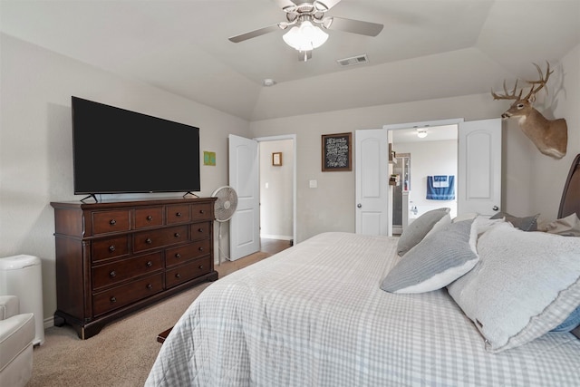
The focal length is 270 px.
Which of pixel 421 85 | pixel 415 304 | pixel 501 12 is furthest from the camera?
pixel 421 85

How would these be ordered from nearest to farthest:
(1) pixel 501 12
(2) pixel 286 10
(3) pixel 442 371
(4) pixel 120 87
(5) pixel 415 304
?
(3) pixel 442 371
(5) pixel 415 304
(2) pixel 286 10
(1) pixel 501 12
(4) pixel 120 87

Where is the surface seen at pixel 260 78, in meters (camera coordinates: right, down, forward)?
(-0.40, -1.56, 3.66)

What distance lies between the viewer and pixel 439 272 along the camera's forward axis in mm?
1117

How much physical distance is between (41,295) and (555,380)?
2894 mm

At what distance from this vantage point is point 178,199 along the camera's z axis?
2854mm

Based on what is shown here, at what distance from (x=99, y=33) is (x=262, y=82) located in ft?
6.36

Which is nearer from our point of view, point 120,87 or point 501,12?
point 501,12

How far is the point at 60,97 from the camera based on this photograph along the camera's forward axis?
2.35 meters

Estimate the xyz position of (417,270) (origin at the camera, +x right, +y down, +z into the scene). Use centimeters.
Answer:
(55, 33, 117)

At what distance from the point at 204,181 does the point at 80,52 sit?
6.38 ft

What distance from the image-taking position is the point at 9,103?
2059 mm

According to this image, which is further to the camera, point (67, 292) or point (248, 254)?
point (248, 254)

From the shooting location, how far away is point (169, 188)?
10.1 feet

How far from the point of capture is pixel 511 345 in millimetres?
793

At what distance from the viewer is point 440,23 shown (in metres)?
2.43

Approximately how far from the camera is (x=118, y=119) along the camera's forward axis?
2508 millimetres

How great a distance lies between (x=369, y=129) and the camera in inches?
159

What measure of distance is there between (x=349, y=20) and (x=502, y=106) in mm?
2695

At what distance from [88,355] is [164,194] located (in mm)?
1842

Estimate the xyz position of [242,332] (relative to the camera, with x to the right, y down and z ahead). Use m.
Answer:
(-0.19, 0.57, 1.11)

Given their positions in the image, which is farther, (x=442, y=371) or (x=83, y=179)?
(x=83, y=179)

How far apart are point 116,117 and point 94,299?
158cm
